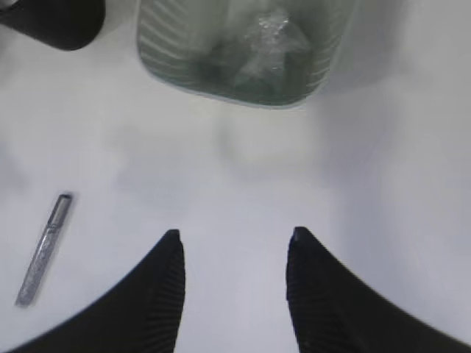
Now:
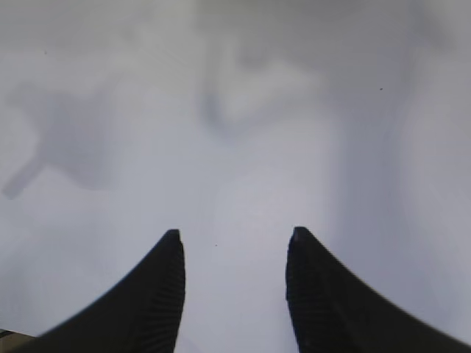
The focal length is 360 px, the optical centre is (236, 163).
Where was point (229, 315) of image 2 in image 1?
out of view
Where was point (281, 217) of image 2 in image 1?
hidden
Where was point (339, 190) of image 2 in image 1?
[358, 261]
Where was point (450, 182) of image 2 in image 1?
[452, 256]
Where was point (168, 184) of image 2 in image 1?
[209, 253]
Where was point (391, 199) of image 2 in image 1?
[403, 271]
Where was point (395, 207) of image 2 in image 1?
[407, 277]
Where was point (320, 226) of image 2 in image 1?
hidden
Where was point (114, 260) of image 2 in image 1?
hidden
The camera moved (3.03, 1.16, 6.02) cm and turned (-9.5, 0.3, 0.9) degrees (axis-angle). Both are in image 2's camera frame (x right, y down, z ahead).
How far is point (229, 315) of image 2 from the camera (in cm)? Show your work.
Same point in image 1: out of view, so can't triangulate
Depth by eye ~ 32.8 cm
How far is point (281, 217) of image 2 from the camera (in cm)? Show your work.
Same point in image 1: hidden, so can't triangulate
Depth by eye ~ 30.2 cm
